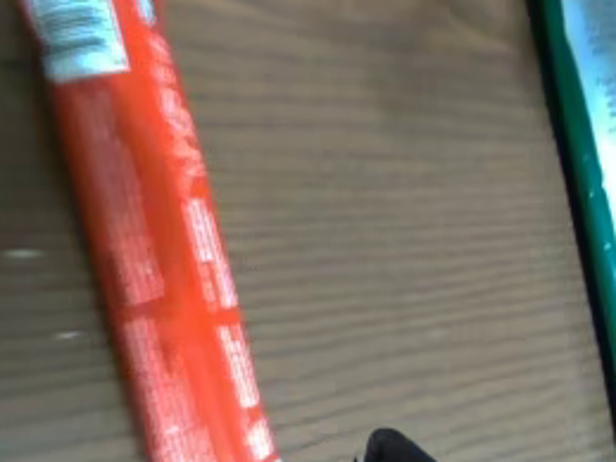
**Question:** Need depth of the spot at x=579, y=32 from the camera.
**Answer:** 0.250 metres.

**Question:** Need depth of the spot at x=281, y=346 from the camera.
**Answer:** 0.177 metres.

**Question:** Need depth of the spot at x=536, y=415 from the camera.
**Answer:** 0.242 metres.

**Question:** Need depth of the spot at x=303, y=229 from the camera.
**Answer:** 0.184 metres.

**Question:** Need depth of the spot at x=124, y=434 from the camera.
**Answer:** 0.149 metres.

